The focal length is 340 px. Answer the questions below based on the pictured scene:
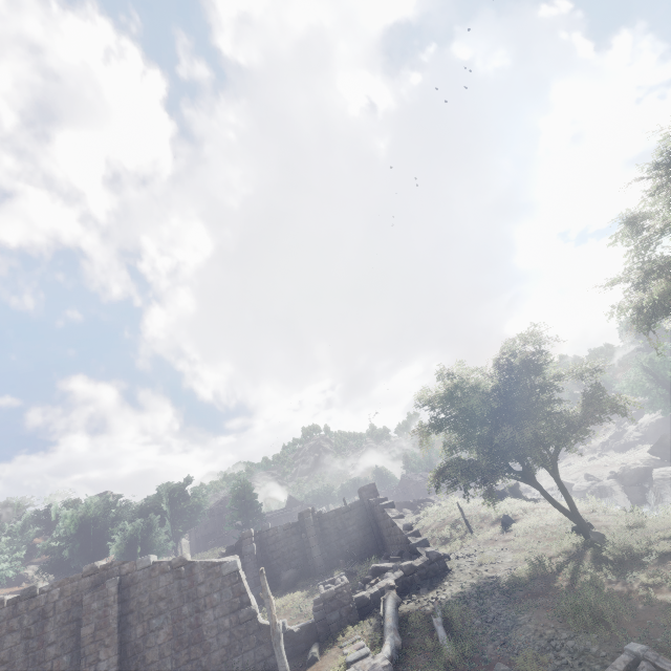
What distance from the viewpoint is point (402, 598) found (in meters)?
14.6

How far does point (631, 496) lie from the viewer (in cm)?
3959

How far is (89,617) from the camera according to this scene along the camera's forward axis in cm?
1356

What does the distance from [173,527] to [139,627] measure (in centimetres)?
4425

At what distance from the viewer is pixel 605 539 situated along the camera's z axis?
12508 millimetres

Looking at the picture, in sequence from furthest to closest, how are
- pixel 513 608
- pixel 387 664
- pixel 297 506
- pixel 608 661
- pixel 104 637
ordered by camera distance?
pixel 297 506, pixel 104 637, pixel 513 608, pixel 387 664, pixel 608 661

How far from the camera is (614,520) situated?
51.6ft

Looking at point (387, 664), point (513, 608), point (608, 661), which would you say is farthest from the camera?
point (513, 608)

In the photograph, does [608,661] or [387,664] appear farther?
[387,664]

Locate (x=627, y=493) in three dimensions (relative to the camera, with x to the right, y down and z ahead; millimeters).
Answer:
(34812, 18812, 40000)

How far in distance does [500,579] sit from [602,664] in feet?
19.6

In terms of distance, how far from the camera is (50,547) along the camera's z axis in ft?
192

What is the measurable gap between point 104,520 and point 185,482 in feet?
37.5

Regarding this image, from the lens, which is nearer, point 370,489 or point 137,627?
point 137,627

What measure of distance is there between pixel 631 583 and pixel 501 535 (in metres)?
9.32

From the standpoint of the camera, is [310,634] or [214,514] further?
[214,514]

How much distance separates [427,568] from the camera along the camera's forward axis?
15.7 m

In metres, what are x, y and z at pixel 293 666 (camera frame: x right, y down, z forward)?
(-1.63, 12.69, 12.87)

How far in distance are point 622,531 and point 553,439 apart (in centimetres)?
468

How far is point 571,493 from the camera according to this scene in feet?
148

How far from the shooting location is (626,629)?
8570 mm

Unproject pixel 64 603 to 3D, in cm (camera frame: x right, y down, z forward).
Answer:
(-1133, 1120, 1402)

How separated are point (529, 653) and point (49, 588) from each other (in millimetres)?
18244
